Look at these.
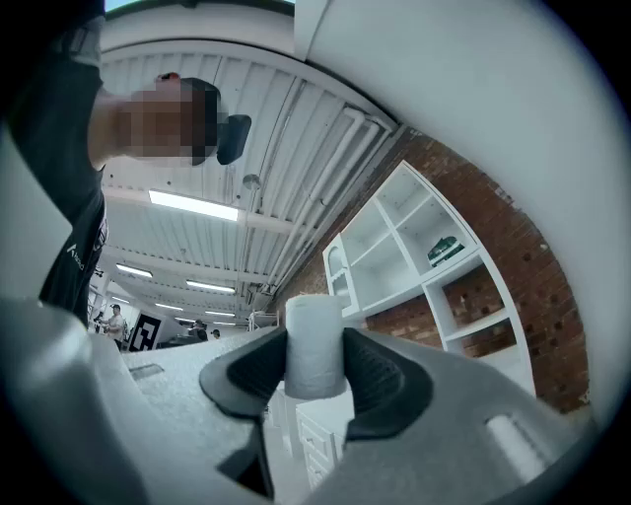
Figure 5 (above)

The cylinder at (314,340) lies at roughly 0.1 m from the camera.
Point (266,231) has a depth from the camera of 2.5 m.
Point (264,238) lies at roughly 2.7 m from the camera.
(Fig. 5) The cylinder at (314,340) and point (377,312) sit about 1.1 m from each other.
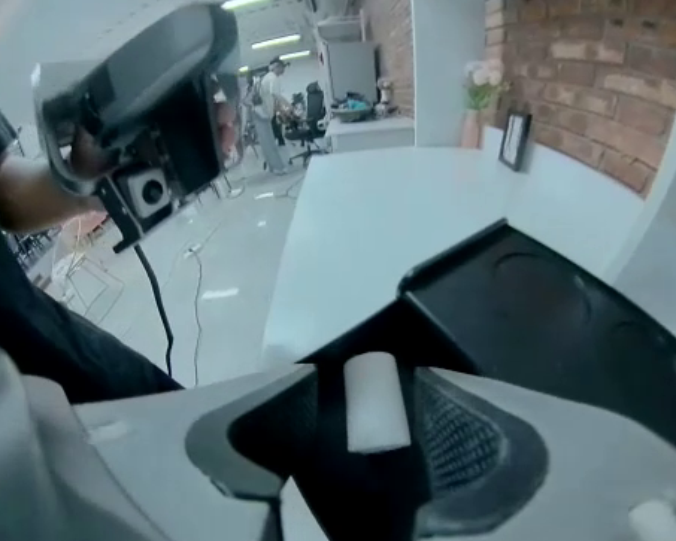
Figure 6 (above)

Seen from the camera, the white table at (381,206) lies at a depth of 0.4 m.
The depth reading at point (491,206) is 0.4 m.
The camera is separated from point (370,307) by 0.3 m.
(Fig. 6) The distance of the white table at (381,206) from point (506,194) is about 0.3 m.
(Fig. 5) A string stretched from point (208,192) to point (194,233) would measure 1.0 m.
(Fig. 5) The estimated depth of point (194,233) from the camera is 2.3 m.
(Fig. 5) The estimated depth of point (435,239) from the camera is 0.8 m.
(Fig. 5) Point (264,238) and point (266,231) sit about 0.2 m from each other.
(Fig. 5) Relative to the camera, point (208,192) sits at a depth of 1.8 m.
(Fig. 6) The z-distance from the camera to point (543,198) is 0.4 m.
